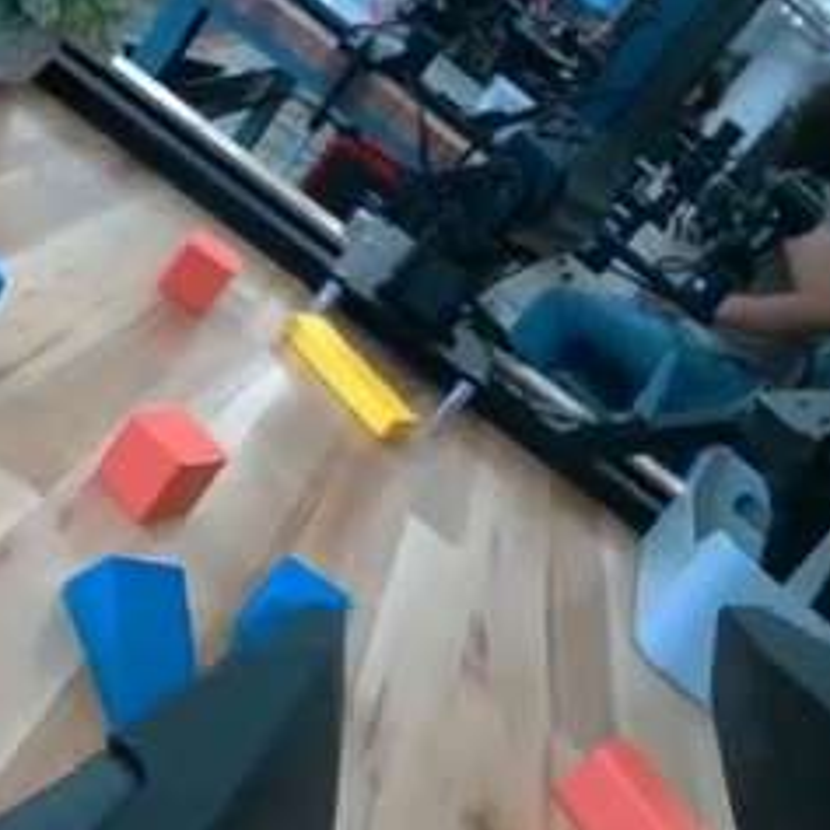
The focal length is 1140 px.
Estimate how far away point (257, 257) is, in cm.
72.9
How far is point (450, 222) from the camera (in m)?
0.745
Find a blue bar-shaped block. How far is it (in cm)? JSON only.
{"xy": [285, 579], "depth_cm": 40.1}
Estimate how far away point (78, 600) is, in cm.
35.6
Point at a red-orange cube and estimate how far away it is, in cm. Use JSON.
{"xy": [162, 467], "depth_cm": 41.7}
